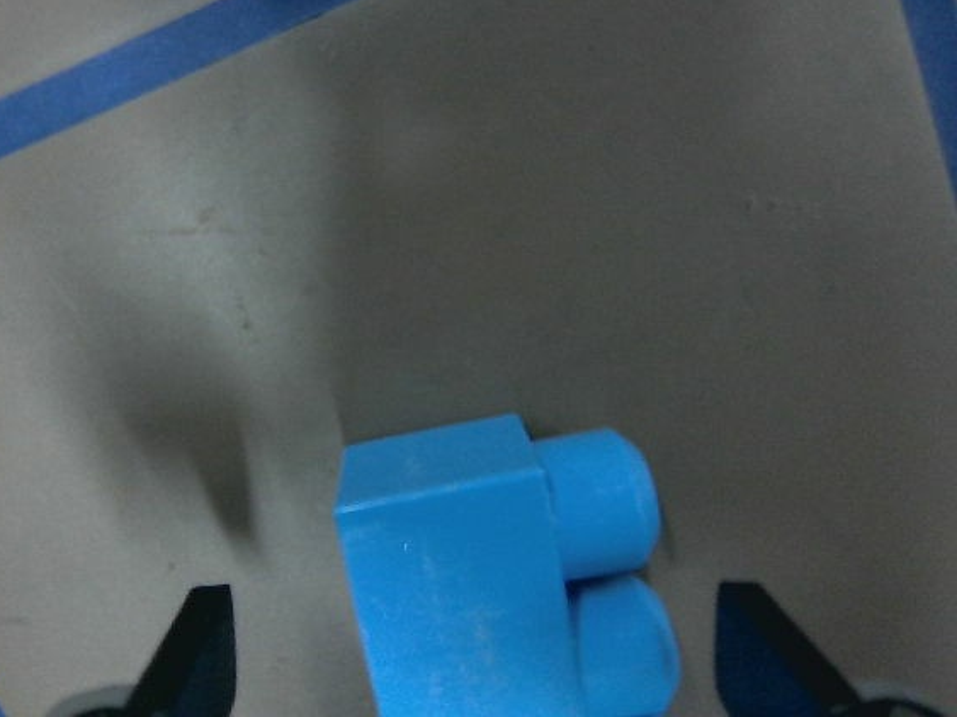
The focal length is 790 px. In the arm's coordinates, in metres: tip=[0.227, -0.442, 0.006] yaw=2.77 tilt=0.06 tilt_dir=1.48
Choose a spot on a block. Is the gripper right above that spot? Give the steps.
Block: at (481, 563)
Going straight down, the gripper lands at: (478, 595)
Offset right in the picture ~ -0.001 m
Offset up in the picture ~ 0.016 m
Picture right, in the arm's axes = (cos(yaw), sin(yaw)) = (cos(2.77), sin(2.77)) = (-0.932, 0.363)
Picture up, in the arm's axes = (-sin(yaw), cos(yaw)) = (-0.363, -0.932)
Move = offset right * picture right + offset up * picture up = -0.001 * (-0.932, 0.363) + 0.016 * (-0.363, -0.932) = (-0.005, -0.015) m
New position = tip + move = (0.227, -0.442) + (-0.005, -0.015) = (0.222, -0.457) m
Distance to move = sqrt((-0.005)**2 + (-0.015)**2) = 0.016 m
Lined up (within 0.02 m)? 0.016 < 0.02, so yes
